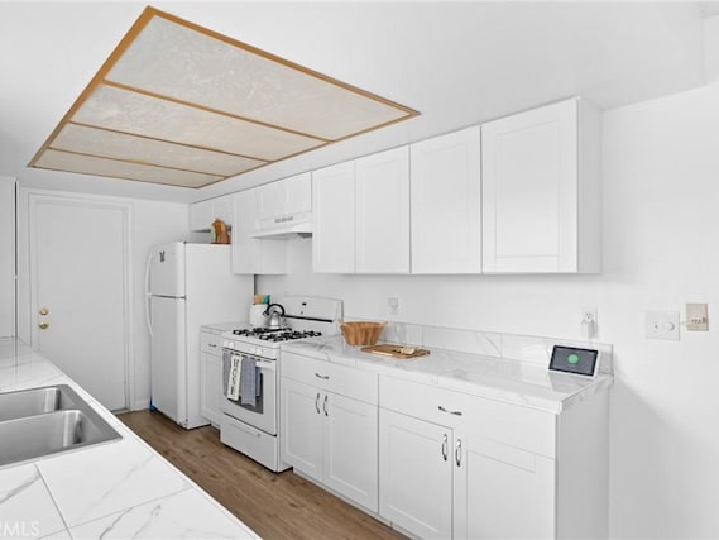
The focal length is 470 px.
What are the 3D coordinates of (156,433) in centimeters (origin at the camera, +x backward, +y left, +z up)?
(-398, 174, -140)

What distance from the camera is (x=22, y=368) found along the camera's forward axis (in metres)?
2.33

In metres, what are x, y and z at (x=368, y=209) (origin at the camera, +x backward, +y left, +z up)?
(-3.06, -0.06, 0.39)

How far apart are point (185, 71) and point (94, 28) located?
356mm

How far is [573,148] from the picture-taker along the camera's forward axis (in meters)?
2.13

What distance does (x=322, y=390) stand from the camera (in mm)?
2914

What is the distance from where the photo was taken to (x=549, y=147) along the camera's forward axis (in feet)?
7.23

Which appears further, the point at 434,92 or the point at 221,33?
the point at 434,92

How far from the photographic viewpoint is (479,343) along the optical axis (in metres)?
2.82

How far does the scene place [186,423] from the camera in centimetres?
411

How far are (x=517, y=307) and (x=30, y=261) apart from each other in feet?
13.2

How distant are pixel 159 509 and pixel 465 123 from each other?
2.17 m

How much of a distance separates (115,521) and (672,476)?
7.42 feet

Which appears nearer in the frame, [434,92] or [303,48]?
[303,48]

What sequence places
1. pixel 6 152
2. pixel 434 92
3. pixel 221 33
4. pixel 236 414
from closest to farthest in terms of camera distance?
pixel 221 33 → pixel 434 92 → pixel 6 152 → pixel 236 414

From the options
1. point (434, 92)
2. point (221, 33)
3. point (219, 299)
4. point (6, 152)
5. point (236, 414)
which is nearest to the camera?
point (221, 33)

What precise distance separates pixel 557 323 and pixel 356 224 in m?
1.36

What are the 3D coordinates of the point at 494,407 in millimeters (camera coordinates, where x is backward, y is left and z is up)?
(-2096, -595, -607)

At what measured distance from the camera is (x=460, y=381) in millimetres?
2221

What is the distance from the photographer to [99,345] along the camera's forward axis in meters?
4.40

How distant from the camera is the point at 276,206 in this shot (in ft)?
12.4

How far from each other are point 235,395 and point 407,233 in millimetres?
1806

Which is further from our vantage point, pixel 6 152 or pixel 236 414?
pixel 236 414
